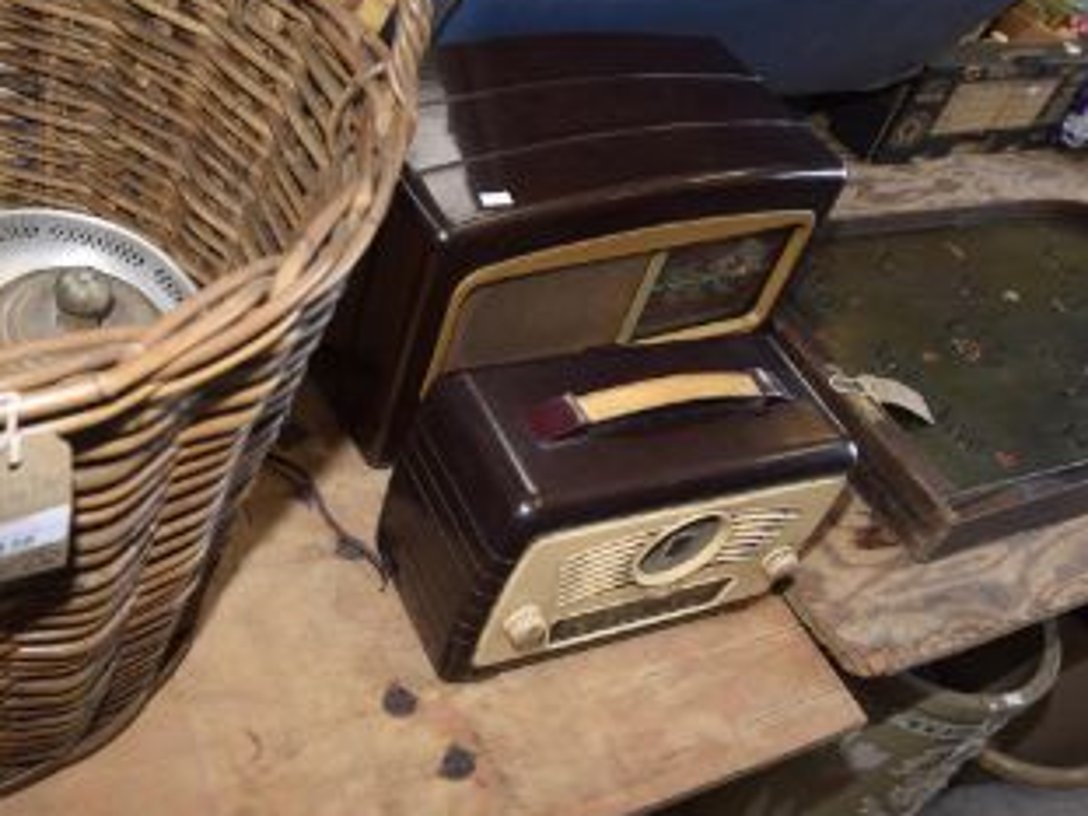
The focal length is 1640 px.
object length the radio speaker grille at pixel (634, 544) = 0.20 meters
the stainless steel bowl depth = 1.33 meters
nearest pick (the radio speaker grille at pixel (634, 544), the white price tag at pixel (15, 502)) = the white price tag
